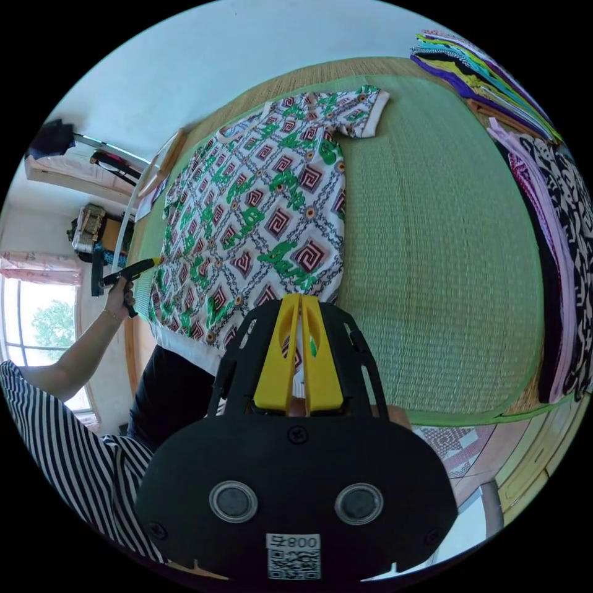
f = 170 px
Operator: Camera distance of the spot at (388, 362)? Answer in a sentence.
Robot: The depth is 6.9 inches.
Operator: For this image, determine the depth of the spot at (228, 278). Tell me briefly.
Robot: 11.6 inches or so.
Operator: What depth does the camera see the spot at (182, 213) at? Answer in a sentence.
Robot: It's about 17.6 inches away.
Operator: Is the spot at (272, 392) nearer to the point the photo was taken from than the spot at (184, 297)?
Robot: Yes
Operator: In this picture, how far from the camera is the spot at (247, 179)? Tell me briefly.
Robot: 12.5 inches, roughly.
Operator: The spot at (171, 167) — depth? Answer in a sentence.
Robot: The camera is 23.9 inches from the spot at (171, 167).
